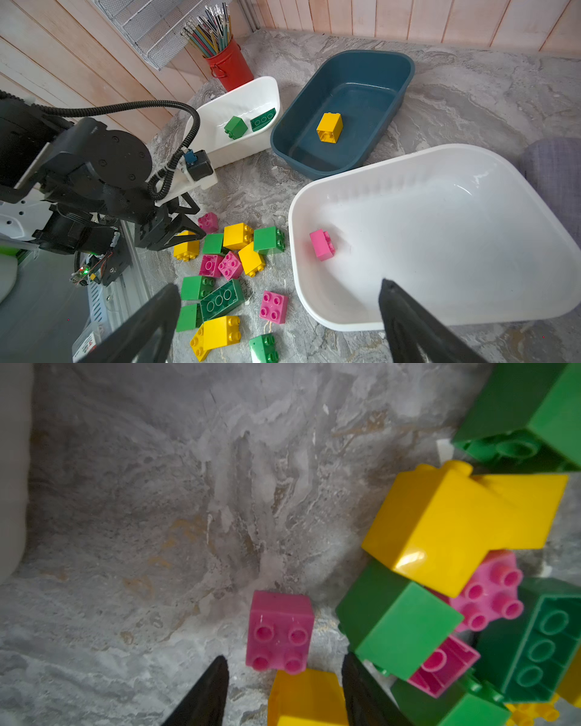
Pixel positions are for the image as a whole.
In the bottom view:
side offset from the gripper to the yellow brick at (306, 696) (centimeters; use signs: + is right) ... +1.4
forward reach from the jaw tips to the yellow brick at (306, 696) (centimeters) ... 0.6
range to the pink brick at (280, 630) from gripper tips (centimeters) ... 1.5
